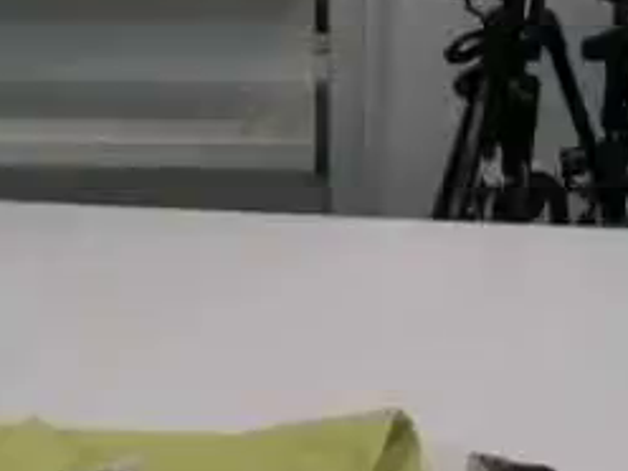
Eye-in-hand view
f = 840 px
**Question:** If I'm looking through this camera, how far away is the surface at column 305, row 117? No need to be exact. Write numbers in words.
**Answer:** One hundred twenty-six centimetres

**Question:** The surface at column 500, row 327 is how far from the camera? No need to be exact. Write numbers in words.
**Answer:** Forty-seven centimetres

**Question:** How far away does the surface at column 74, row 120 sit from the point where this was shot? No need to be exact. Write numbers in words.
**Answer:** One hundred thirty-one centimetres

